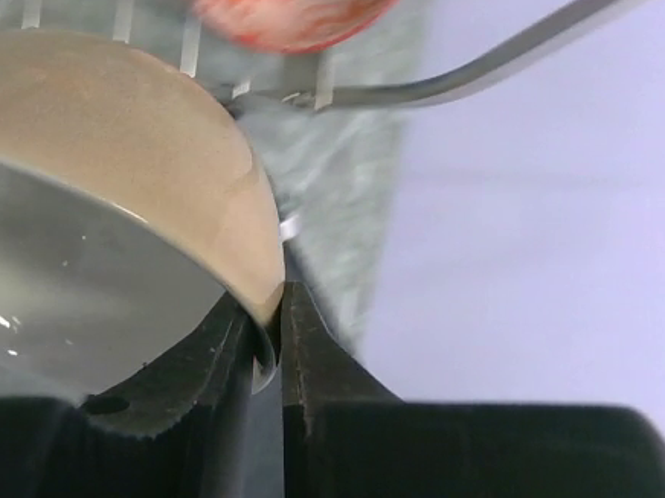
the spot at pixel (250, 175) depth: 135 millimetres
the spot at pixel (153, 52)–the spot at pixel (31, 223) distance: 162 millimetres
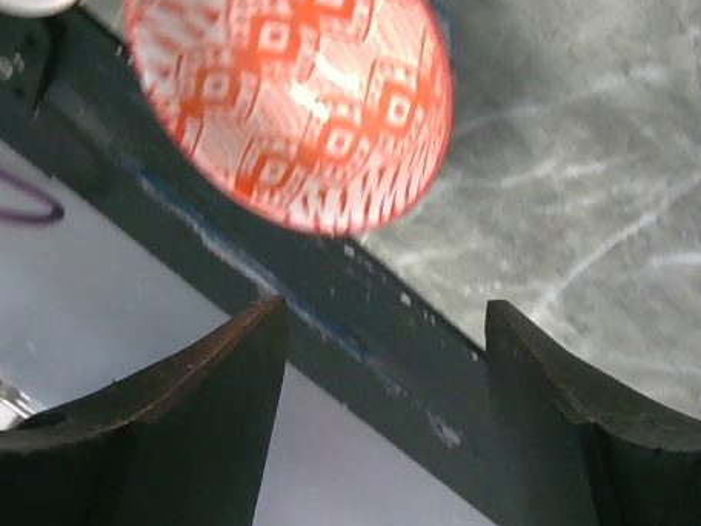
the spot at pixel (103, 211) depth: 378 millimetres
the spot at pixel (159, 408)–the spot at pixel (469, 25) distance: 177 millimetres
